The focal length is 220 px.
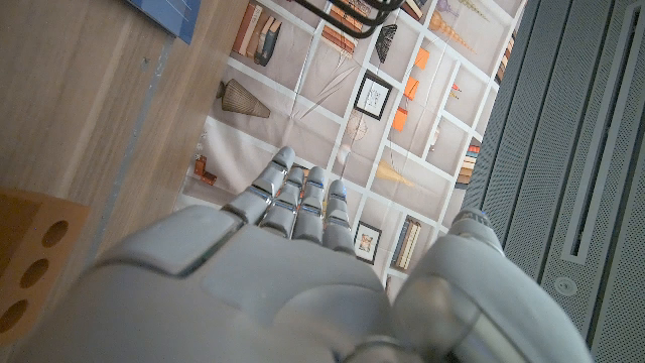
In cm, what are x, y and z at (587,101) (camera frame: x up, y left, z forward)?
(40.9, -130.8, 112.7)

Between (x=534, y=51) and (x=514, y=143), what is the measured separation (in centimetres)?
58.2

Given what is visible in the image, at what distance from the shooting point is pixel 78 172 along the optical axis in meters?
0.23

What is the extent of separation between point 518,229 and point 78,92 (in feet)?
5.46

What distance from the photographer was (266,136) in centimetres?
60.1

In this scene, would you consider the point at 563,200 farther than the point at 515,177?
No

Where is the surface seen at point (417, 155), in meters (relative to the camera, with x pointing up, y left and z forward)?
(0.103, -0.301, 0.741)

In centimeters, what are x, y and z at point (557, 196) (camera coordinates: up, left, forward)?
(-3.1, -115.2, 111.7)

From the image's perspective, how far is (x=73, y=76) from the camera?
19.0cm

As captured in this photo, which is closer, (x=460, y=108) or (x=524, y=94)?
(x=460, y=108)

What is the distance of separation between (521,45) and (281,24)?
5.890ft

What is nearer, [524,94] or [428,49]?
[428,49]

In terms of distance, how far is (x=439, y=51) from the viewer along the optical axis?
72.5 centimetres

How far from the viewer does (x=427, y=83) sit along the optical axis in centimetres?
72.5

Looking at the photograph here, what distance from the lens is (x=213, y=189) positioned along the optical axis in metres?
0.57

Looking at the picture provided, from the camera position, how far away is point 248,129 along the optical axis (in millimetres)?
586

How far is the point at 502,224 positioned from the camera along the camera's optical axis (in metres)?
1.32

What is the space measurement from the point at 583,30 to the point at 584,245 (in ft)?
3.64

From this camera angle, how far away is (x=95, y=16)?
191 millimetres

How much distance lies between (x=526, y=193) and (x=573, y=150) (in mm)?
264

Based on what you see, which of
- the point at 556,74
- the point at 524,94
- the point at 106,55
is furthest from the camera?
the point at 524,94

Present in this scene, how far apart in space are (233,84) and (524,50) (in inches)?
76.14

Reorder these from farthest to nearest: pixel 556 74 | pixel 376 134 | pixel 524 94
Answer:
pixel 524 94
pixel 556 74
pixel 376 134
